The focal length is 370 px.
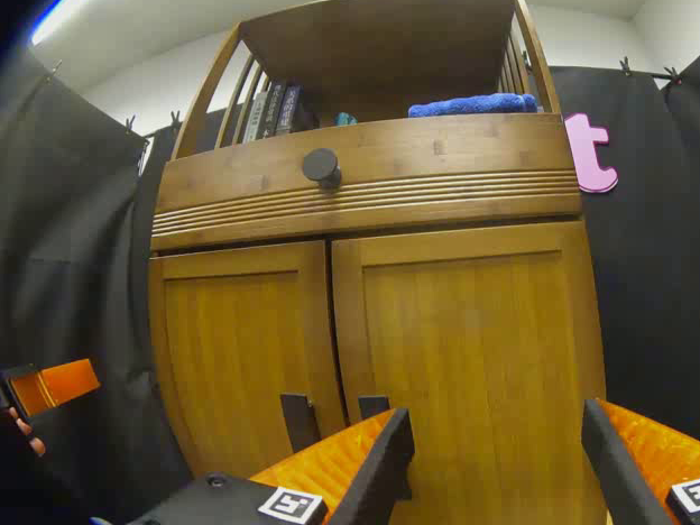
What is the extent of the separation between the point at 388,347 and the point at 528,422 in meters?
0.172

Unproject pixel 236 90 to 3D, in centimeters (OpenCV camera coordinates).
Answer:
(-28.7, -40.4, 68.2)

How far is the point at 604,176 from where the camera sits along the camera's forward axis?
78.0cm

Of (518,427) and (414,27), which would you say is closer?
(518,427)

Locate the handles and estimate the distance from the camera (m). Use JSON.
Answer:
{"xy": [298, 422], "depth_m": 0.346}

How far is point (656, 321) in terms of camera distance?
26.66 inches

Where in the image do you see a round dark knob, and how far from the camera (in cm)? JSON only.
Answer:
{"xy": [321, 166], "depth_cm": 37.4}

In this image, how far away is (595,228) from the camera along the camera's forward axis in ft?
2.534

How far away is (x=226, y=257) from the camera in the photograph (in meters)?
0.429

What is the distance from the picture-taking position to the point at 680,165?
27.51 inches

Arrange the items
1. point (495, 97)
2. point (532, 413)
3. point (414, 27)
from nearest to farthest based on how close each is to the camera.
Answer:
point (532, 413), point (495, 97), point (414, 27)

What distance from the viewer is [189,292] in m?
0.440

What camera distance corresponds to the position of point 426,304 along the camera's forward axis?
355mm

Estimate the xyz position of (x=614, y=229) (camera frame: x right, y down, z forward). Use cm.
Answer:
(68.5, -10.2, 75.5)

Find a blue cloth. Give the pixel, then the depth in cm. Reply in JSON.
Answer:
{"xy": [472, 104], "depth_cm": 40.9}

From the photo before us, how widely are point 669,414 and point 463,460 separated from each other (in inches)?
32.31

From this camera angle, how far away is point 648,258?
70.9 centimetres

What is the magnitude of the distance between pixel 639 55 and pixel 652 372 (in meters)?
1.933

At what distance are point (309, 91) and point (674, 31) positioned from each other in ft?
6.143

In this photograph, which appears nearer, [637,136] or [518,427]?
[518,427]
